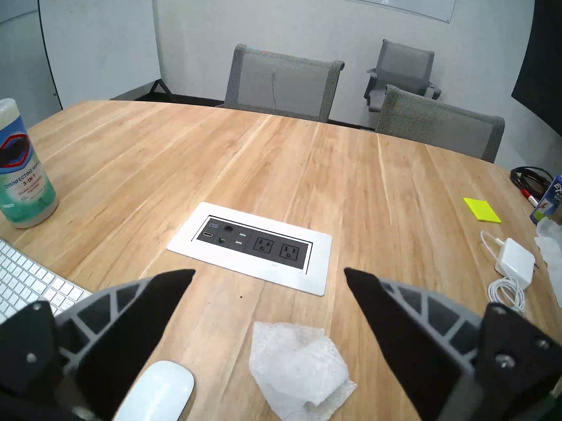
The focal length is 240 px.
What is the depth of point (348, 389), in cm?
24.3
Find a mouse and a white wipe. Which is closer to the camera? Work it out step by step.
Mouse: pixel (147, 415), depth ≈ 20.0 cm
White wipe: pixel (297, 367), depth ≈ 22.7 cm
Compare the depths: 20.0 < 22.7
Closer to the camera: mouse
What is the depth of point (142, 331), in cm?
7.5
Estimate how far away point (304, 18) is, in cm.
191.1
